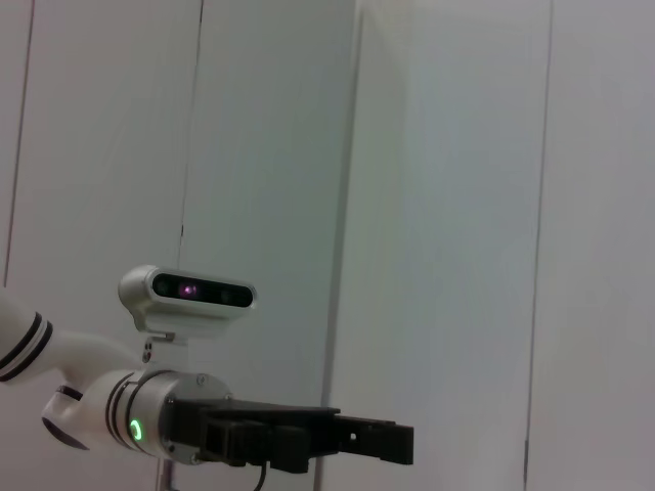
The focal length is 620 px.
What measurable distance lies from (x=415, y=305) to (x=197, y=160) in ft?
1.836

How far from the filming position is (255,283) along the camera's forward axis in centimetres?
127.4

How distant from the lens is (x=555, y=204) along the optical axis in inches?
25.64

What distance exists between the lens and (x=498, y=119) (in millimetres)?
759

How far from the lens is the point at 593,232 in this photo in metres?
0.597

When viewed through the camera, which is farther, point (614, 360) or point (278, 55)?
point (278, 55)

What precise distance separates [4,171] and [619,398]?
108.3 cm

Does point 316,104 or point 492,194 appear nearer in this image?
point 492,194

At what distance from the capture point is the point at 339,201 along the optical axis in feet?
4.252

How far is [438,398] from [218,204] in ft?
2.042

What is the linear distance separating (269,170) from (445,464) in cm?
69.0

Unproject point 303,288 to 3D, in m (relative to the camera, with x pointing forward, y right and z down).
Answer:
(1.300, -0.065, 0.087)

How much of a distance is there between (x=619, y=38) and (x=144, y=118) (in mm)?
892

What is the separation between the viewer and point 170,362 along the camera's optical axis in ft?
1.566

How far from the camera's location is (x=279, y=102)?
1.265m

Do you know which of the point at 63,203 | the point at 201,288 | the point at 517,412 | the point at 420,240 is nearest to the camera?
the point at 201,288

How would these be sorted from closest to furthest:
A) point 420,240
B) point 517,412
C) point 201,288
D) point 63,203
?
point 201,288 → point 517,412 → point 420,240 → point 63,203

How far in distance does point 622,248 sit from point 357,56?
0.835m

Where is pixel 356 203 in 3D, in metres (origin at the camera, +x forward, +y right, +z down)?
(1.221, 0.044, -0.088)

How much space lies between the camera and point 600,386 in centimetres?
57.8

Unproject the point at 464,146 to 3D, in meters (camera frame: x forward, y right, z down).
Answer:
(0.832, 0.173, -0.135)

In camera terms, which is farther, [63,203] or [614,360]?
[63,203]

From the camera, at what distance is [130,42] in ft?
3.925
